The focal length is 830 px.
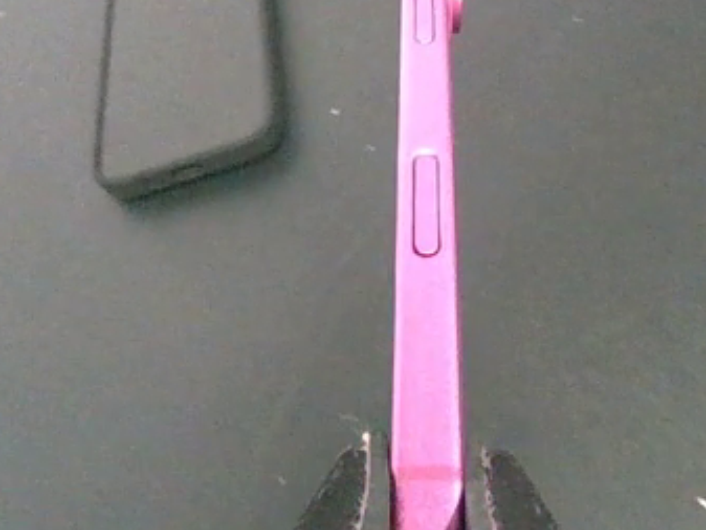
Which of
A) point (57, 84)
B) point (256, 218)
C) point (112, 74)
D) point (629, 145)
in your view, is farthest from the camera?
point (57, 84)

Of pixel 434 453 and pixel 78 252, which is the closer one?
pixel 434 453

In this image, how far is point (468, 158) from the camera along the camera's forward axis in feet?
0.93

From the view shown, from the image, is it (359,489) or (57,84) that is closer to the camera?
(359,489)

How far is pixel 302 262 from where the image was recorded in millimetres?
281

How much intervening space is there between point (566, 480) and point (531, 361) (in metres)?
0.04

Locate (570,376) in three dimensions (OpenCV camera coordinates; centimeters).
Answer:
(6.2, 3.1, 23.2)

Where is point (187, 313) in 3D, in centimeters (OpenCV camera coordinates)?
(-5.5, 1.6, 28.5)

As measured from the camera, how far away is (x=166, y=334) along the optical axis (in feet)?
0.93

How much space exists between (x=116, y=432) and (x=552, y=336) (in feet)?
0.46

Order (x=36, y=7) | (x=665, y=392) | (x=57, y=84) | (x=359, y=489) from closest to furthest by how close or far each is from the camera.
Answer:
(x=359, y=489)
(x=665, y=392)
(x=57, y=84)
(x=36, y=7)

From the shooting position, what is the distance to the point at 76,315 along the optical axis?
0.983ft

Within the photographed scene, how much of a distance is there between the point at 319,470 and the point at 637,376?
0.308 feet

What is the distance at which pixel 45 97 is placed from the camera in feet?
1.21

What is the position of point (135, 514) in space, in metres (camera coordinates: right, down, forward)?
(-0.063, 0.073, 0.253)

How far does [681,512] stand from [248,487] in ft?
0.39

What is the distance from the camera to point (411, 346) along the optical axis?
94mm

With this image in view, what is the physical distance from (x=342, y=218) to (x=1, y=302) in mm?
131

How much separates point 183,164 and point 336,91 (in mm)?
64

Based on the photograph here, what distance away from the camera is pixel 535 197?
0.27 meters

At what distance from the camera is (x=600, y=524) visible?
0.691 ft

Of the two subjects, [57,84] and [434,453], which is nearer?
[434,453]

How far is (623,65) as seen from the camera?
0.28m
